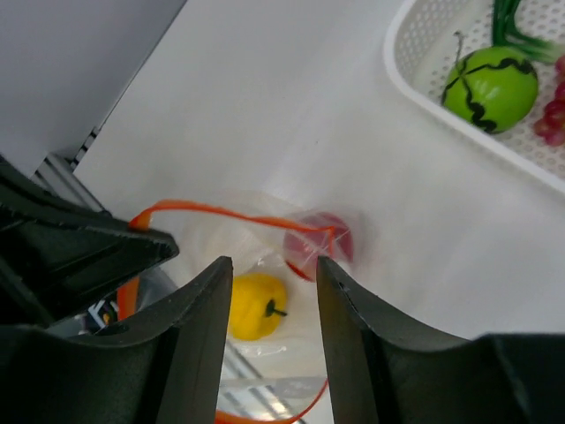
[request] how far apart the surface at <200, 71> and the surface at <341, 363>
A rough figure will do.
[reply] I'd say 0.54 metres.
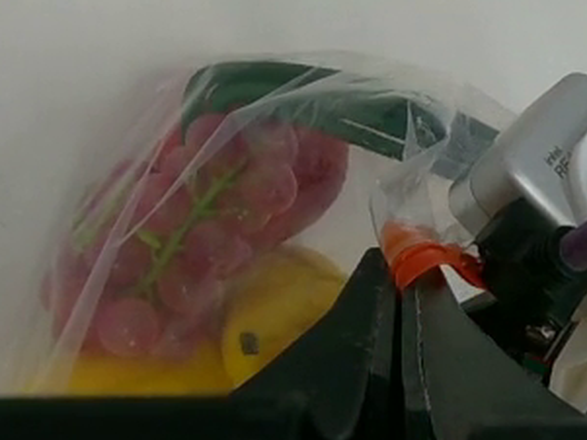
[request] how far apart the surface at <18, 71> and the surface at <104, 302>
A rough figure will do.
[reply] I'd say 0.10 metres.
